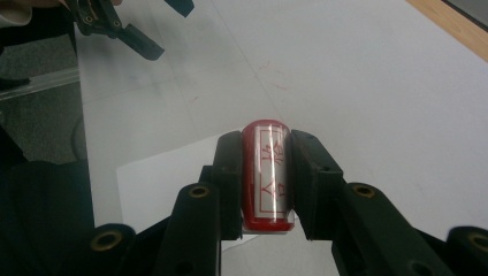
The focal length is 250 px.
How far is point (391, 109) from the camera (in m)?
0.286
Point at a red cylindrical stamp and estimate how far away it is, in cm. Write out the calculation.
Position in the image: (266, 194)
Edges: (263, 120), (269, 231)
Size in the image = √((269 − 263)² + (231 − 120)²) = 111 px
Actual size ≈ 4.0 cm
Distance from the camera = focal length × actual size / size in the image = 250 × 4.0 / 111 = 9.0 cm
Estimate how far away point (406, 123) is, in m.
0.278
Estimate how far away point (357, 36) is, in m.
0.353
